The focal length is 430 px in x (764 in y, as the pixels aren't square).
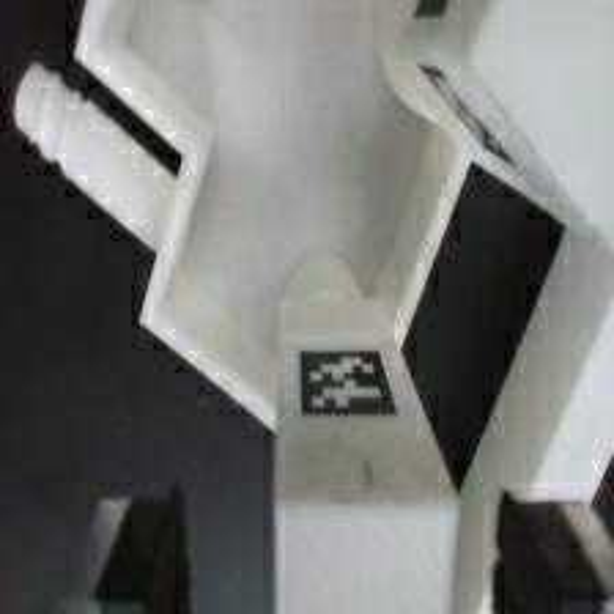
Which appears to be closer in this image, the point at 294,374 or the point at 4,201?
the point at 294,374

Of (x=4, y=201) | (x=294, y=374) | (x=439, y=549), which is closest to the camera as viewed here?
(x=439, y=549)

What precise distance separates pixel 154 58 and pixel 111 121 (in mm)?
19

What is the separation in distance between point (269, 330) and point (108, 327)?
0.06 metres

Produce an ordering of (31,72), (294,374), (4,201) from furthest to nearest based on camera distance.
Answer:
1. (4,201)
2. (31,72)
3. (294,374)

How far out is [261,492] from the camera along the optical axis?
171 mm

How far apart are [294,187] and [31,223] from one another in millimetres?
89

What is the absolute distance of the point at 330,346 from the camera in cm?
11.2

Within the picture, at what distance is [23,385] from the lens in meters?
0.16

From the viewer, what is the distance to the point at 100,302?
0.504ft

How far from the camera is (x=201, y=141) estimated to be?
123mm

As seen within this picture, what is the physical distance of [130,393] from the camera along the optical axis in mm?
160

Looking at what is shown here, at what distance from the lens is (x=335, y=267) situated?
0.503 ft

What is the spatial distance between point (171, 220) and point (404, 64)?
0.07m

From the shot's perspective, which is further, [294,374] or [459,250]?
[459,250]

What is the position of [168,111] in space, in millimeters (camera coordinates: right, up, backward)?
(-40, 30, -123)

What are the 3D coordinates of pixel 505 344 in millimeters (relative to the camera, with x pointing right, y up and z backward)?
(74, -9, -165)

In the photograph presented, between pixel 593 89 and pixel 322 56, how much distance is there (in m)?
0.09

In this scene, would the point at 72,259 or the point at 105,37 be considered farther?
the point at 72,259

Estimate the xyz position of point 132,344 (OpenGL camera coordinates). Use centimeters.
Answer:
(-6.4, -0.9, -15.7)

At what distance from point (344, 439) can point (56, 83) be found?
0.340 feet

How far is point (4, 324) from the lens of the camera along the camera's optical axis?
153 millimetres

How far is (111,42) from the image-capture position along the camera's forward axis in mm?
123
